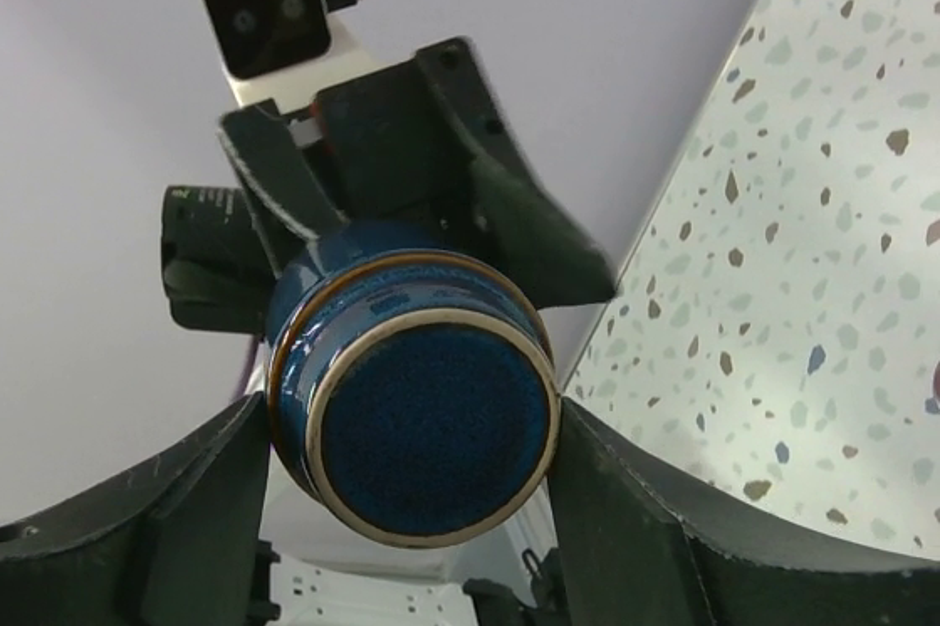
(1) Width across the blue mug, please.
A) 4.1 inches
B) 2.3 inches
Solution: B)
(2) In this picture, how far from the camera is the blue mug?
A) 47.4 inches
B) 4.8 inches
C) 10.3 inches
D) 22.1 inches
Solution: B)
